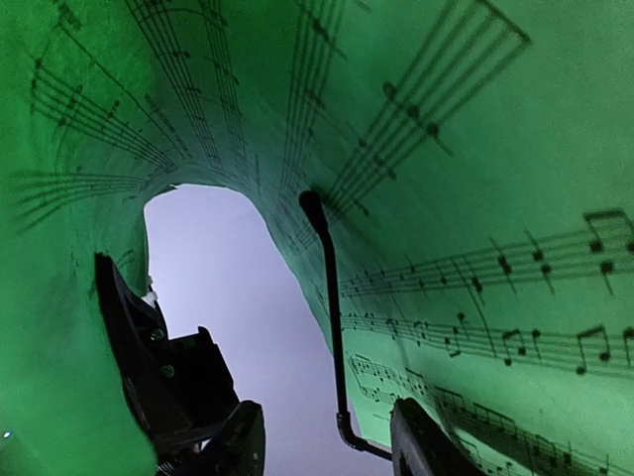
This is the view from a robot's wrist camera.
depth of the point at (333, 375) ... 55.4 centimetres
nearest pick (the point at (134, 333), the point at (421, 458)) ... the point at (421, 458)
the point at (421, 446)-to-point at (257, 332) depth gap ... 47.1 centimetres
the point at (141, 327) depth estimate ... 13.7 centimetres
